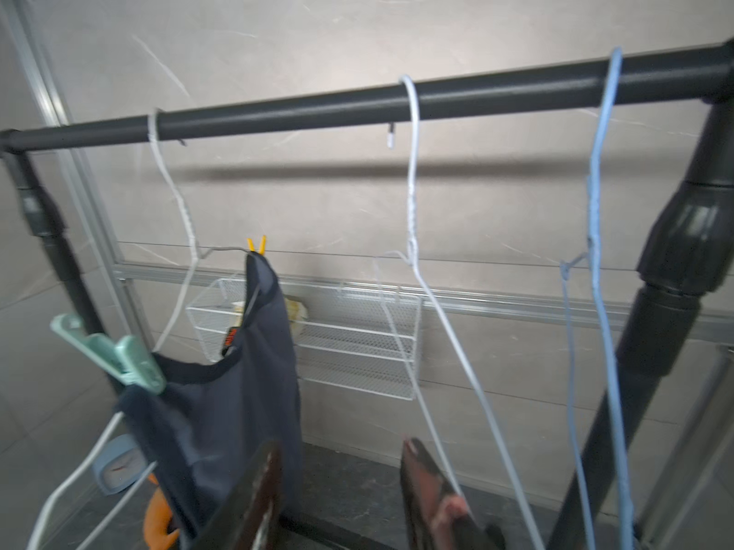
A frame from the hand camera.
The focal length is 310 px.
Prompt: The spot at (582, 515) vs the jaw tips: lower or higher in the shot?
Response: lower

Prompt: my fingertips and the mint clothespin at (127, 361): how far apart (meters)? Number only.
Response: 0.174

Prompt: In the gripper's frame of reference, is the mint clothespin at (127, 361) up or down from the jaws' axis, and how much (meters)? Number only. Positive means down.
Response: 0.047

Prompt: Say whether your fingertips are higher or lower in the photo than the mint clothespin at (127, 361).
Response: lower

